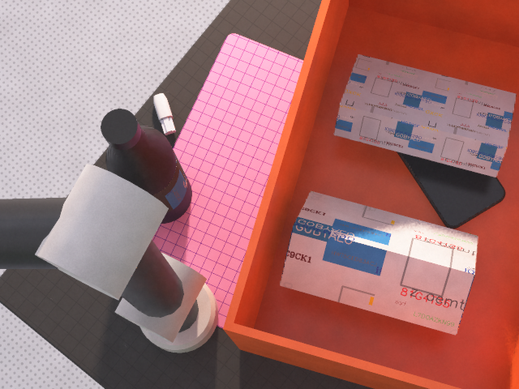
The range from the camera to the bottle at <146, 161> is 924 mm.
The segment joining the box at <381, 262> and the plug at <164, 113> has a length of 286 mm.
Point <355, 331> and the bottle at <146, 161> sit about 277 mm from each other.
The plug at <164, 113> has a depth from the camera of 1100 mm.
Seen from the camera, the box at <381, 262> lies at a depth of 960 mm.
Going straight from point <388, 338> to point <424, 104> covers 227 mm.
The z-distance from the camera to point <388, 338> is 1043 mm.
Going straight from point <508, 330> to point <487, 335> covers 20 mm.
